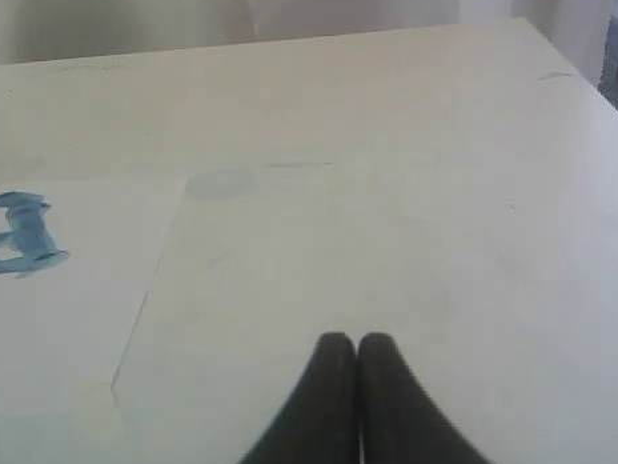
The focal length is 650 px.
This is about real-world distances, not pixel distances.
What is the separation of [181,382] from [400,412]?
0.866ft

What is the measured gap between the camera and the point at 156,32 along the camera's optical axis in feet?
2.562

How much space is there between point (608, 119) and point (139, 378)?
399 millimetres

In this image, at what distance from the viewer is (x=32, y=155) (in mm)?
544

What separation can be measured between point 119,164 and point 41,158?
0.069m

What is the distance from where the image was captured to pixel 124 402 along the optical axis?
0.330 meters

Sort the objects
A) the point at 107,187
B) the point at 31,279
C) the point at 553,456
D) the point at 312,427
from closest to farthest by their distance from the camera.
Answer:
the point at 312,427 → the point at 553,456 → the point at 31,279 → the point at 107,187

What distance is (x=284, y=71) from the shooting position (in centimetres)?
64.1

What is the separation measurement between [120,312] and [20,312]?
0.193 ft

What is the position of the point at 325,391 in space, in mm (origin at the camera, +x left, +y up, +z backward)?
(-2, -23, -95)

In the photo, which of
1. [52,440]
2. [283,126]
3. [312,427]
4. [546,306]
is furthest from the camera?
[283,126]

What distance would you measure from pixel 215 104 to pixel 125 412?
1.099 ft

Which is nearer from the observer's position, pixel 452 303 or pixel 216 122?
pixel 452 303

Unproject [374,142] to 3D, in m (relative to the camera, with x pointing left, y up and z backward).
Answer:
(-0.052, 0.071, -0.512)

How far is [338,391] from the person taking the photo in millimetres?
95

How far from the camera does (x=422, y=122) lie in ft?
1.750

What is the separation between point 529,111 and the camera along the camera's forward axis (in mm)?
531

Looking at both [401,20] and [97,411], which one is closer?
[97,411]

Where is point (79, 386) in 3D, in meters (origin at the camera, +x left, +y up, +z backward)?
(0.115, -0.077, -0.342)

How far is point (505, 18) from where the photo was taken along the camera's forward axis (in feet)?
2.538

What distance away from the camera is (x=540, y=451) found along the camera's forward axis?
28.4cm

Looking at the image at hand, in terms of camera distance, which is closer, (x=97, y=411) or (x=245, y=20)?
(x=97, y=411)

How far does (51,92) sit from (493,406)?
1.709 feet
